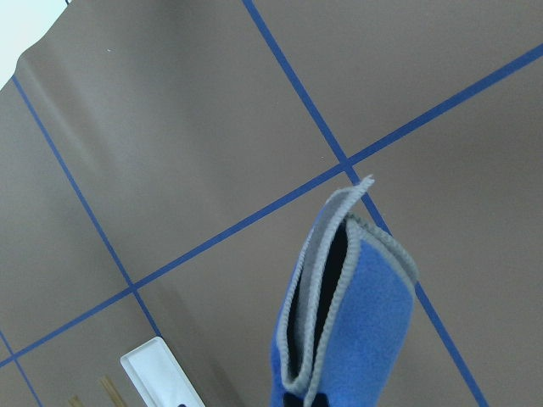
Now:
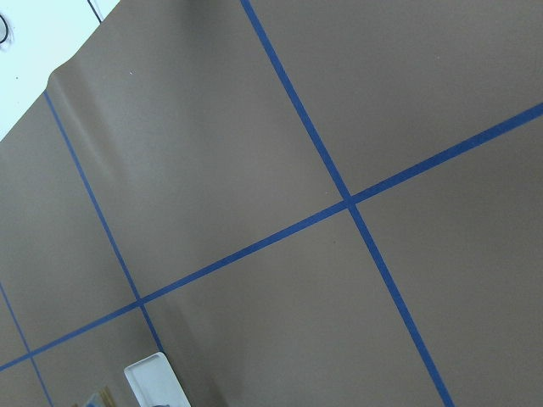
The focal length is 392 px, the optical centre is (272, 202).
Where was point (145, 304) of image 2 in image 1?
[138, 290]
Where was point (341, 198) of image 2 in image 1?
[338, 162]
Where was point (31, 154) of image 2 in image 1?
[2, 145]
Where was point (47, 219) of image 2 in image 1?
[24, 211]
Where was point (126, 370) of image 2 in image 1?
[122, 359]
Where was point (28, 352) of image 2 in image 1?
[11, 354]
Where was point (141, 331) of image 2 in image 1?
[135, 317]
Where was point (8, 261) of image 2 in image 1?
out of view
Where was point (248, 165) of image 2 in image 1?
[240, 137]
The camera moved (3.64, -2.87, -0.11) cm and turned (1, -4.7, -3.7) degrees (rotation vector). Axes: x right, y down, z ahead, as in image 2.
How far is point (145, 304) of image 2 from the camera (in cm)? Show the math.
In image 1: (138, 290)
Lens distortion: small
Without the rotation = (138, 290) rotated by (-1, 4.7, 3.7) degrees = (167, 287)
Parallax in x = 167 - 145 = 22 px
Pixels from centre = 167 - 272 = -105 px
Depth = (focal length × move right - pixels from centre × move ahead) / parallax = (392 × 3.64 - (-105) × (-0.11)) / 22 = (1426.88 - 11.55) / 22 = 1415.33 / 22 = 64.3 cm
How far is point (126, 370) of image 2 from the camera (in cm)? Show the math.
In image 1: (122, 359)
Lens distortion: small
Without the rotation = (122, 359) rotated by (-1, 4.7, 3.7) degrees = (147, 354)
Parallax in x = 147 - 126 = 21 px
Pixels from centre = 147 - 272 = -125 px
Depth = (focal length × move right - pixels from centre × move ahead) / parallax = (392 × 3.64 - (-125) × (-0.11)) / 21 = (1426.88 - 13.75) / 21 = 1413.13 / 21 = 67.3 cm
